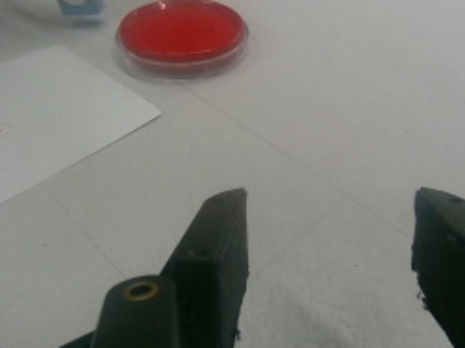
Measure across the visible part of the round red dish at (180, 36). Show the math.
Physical span: about 7.5 cm
Edge pixels: (117, 37), (245, 37)
Apparent span = 245 - 117 = 128 px
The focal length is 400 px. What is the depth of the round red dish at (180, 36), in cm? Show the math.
Depth = focal length * physical span / apparent span = 400 * 7.5 / 128 = 23.4 cm
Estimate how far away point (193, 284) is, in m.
0.071
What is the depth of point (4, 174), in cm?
17.9
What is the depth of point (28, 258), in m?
0.152
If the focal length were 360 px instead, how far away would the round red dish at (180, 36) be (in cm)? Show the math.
Depth = focal length * physical span / apparent span = 360 * 7.5 / 128 = 21.1 cm
